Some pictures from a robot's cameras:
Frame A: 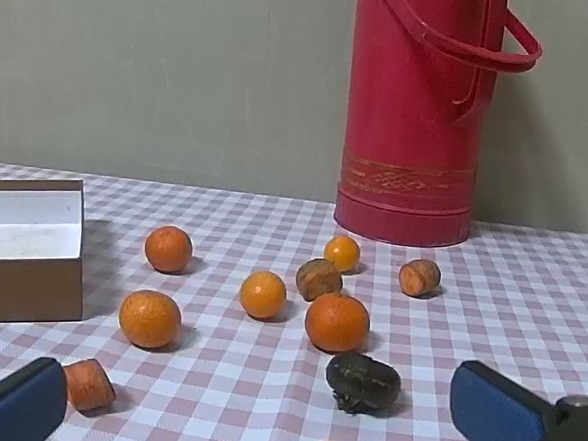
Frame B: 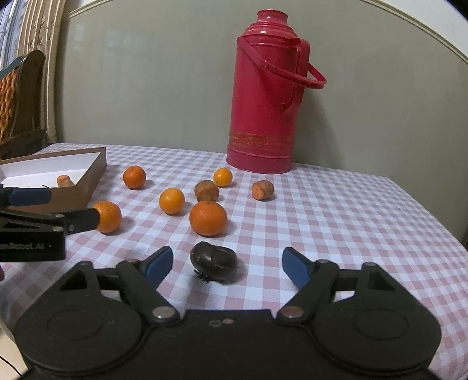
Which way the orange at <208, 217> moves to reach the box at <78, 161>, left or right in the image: left.
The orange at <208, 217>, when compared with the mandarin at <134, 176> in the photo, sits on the right.
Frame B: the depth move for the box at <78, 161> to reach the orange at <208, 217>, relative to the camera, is closer
